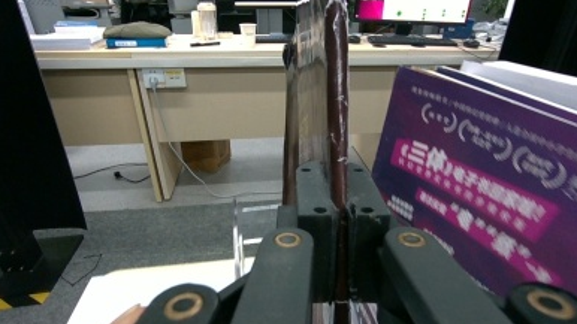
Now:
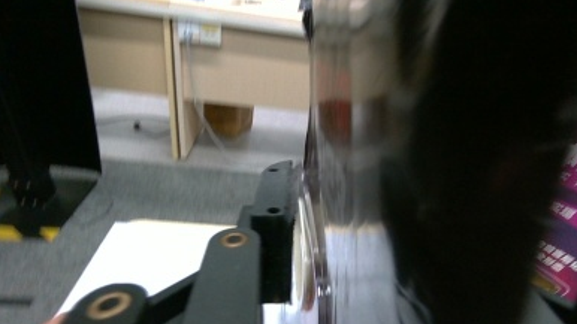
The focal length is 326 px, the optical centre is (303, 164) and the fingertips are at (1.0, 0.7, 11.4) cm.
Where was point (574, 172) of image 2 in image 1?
[442, 175]
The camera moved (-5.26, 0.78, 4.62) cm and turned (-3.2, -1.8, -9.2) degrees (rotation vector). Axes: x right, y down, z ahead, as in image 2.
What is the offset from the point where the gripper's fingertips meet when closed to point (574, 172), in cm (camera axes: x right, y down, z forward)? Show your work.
Match in image 1: (442, 175)
Lens distortion: small
Corrected for the turn = (442, 175) rotated by (3.2, 1.8, 9.2) degrees = (452, 180)
Disparity in x = 452 − 574 = -122 px
Pixels from centre = 452 − 303 = 149 px
Depth = (focal length × move right − pixels from centre × move ahead) ÷ disparity = (326 × (-5.26) − 149 × 4.62) ÷ (-122) = (-1714.76 − 688.38) ÷ (-122) = -2403.14 ÷ (-122) = 19.7 cm
Right of the camera ≈ 16.6 cm
Down from the camera ≈ 0.5 cm
From the fingertips = (right, down, depth) − fingertips = (16.6, 0.5, 19.7) − (1.0, 0.7, 11.4) = (15.6, -0.2, 8.3) cm
If I closed now, would that point be between the fingertips? no
